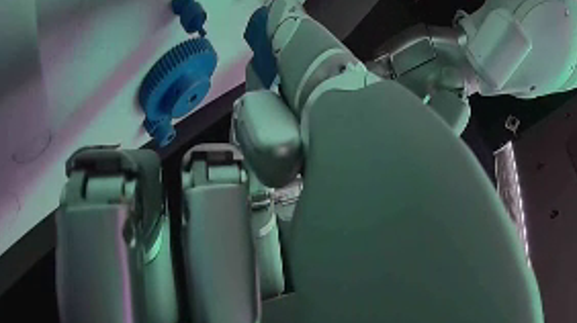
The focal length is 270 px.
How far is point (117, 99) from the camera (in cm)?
13.4
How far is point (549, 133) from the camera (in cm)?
232.8
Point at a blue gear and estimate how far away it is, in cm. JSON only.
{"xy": [176, 82], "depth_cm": 15.7}
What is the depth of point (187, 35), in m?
0.152
